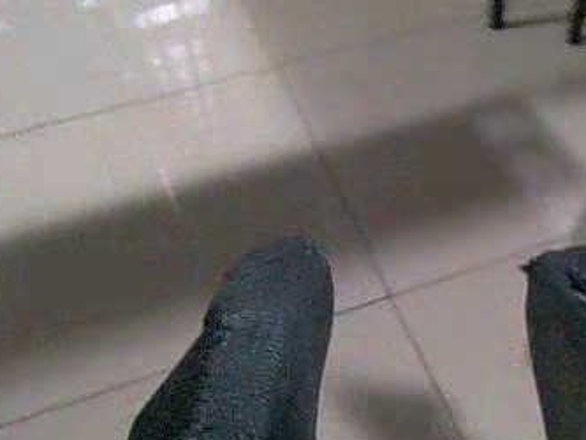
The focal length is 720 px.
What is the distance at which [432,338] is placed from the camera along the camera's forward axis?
89.5 cm

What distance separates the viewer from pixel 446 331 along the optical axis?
900mm

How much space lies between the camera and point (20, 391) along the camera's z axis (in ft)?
2.995

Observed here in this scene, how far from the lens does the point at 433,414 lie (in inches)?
32.90

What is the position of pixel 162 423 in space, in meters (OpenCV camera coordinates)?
(-0.011, 0.018, 0.065)

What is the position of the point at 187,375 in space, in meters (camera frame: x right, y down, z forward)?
(-0.010, 0.015, 0.069)

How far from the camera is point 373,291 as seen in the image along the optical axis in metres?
0.949

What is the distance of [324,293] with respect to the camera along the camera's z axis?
11.3 centimetres

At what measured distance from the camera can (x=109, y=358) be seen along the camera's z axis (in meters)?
0.923

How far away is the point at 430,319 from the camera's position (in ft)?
2.996

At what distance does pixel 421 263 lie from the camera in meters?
0.967
